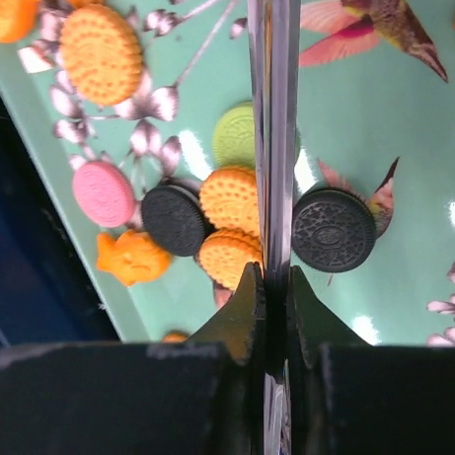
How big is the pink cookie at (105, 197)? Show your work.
Real size ~ 4.5 cm
Endpoints: (85, 163), (122, 224)
Apparent size = sqrt((122 - 85)**2 + (224 - 163)**2) = 71 px
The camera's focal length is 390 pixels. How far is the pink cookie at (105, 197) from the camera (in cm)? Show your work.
Distance = focal length * real size / apparent size = 390 * 4.5 / 71 = 24.7 cm
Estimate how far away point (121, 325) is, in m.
0.294
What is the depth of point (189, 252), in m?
0.234
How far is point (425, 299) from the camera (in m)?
0.210
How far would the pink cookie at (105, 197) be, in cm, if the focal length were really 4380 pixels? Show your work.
Distance = focal length * real size / apparent size = 4380 * 4.5 / 71 = 277.6 cm
